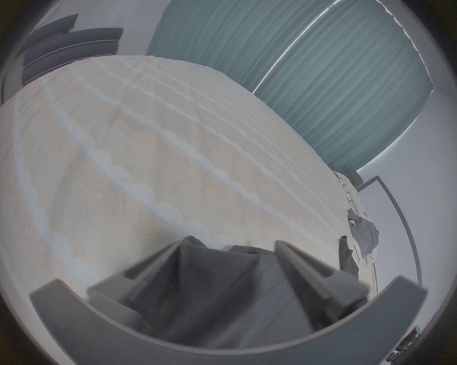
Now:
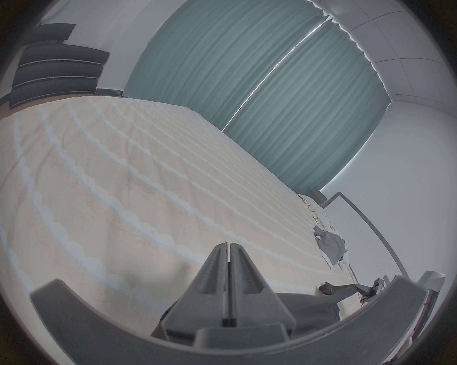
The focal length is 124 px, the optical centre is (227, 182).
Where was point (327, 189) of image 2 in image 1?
[365, 171]
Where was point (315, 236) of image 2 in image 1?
[349, 220]
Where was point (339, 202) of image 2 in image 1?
[376, 187]
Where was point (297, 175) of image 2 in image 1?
[334, 150]
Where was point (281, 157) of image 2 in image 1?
[318, 127]
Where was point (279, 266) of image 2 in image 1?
[312, 252]
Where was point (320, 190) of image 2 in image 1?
[357, 171]
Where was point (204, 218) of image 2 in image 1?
[214, 170]
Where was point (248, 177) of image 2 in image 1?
[280, 138]
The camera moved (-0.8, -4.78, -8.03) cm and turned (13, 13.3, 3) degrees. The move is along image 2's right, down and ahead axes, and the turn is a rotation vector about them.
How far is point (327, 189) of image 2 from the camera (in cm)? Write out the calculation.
Same point in image 1: (365, 171)
Lens distortion: too large to triangulate
Depth by eye ≈ 158.5 cm
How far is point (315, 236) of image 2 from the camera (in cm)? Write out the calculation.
Same point in image 1: (349, 220)
Lens distortion: too large to triangulate
Depth by eye ≈ 66.0 cm
